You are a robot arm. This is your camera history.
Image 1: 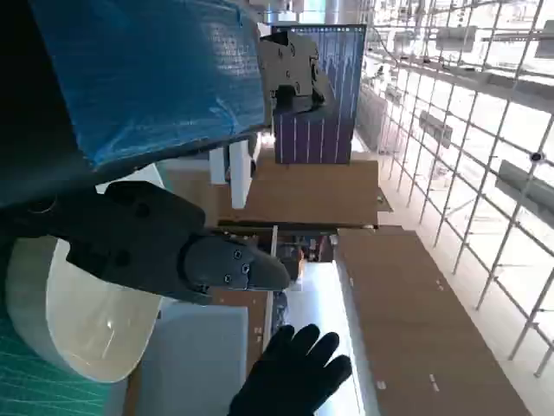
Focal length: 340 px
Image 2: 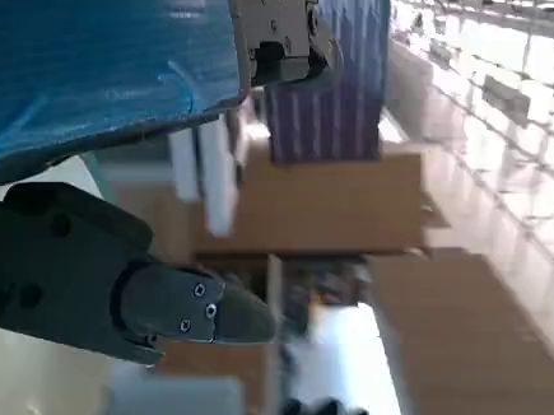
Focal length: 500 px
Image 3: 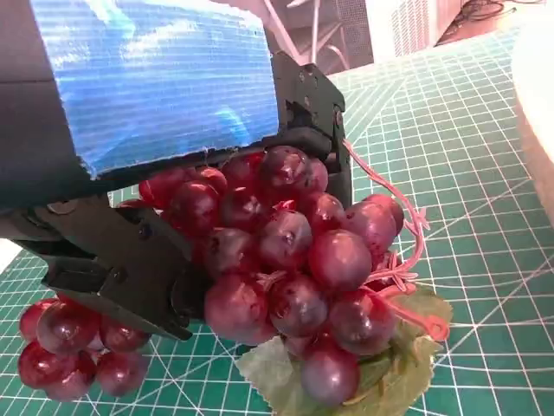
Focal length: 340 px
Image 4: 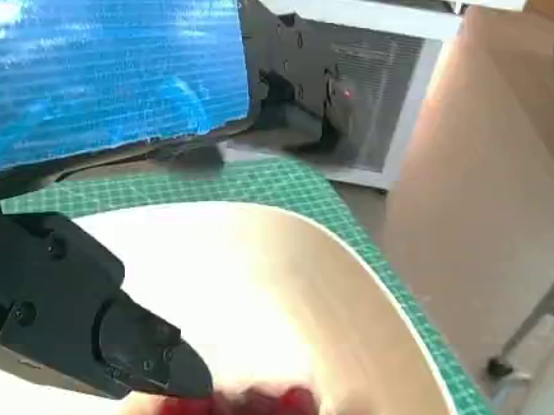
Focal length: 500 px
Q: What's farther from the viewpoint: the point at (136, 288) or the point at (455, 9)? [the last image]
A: The point at (455, 9)
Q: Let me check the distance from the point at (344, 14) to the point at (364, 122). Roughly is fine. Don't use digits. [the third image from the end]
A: One foot
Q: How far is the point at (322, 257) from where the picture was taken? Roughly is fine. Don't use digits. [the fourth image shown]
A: One foot
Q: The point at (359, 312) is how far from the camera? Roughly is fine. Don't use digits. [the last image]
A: One foot
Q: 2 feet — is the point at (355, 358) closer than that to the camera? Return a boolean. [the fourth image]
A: True
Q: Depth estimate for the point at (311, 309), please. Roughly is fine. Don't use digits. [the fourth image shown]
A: One foot
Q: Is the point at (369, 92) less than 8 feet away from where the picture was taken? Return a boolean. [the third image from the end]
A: True
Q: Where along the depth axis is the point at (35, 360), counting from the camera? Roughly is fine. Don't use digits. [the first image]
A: One foot
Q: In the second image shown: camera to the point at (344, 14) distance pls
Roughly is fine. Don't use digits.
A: Four feet
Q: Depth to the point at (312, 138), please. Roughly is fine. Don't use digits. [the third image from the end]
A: Five feet
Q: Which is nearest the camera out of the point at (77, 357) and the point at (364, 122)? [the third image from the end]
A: The point at (77, 357)
